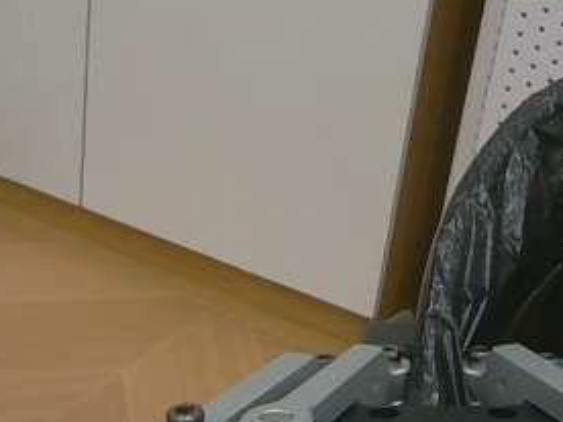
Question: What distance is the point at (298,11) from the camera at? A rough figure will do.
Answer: around 78 cm

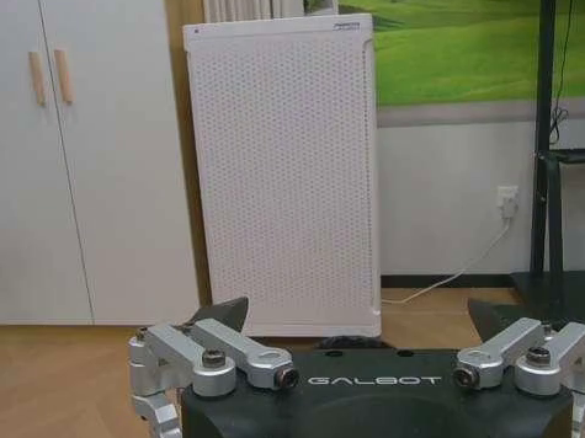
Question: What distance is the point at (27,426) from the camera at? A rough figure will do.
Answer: around 144 cm

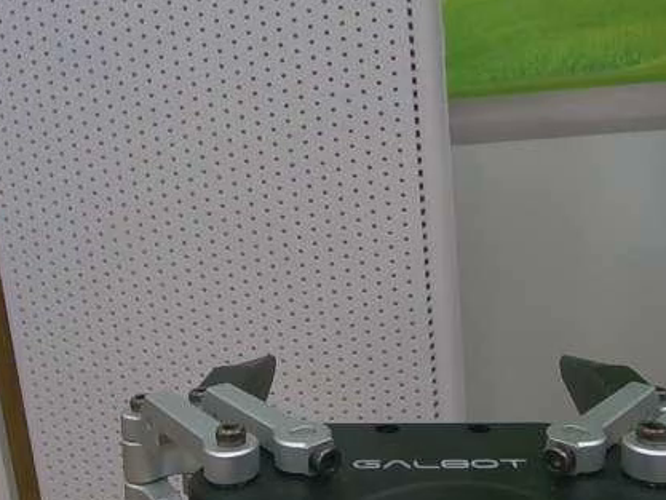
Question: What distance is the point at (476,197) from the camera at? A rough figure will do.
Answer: around 116 cm

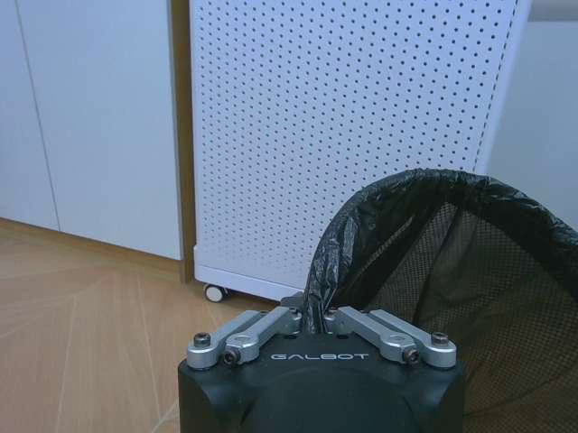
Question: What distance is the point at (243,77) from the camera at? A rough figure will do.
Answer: around 63 cm

